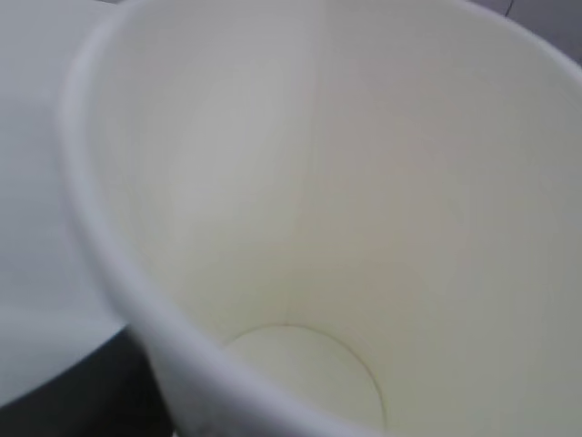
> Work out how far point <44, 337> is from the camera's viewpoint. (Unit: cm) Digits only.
19.9
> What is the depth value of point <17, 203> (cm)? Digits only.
25.2
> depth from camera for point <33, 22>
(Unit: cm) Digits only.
40.5
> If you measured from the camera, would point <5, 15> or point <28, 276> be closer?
point <28, 276>
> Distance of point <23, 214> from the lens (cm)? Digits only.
24.7
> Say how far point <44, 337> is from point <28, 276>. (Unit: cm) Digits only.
3.7
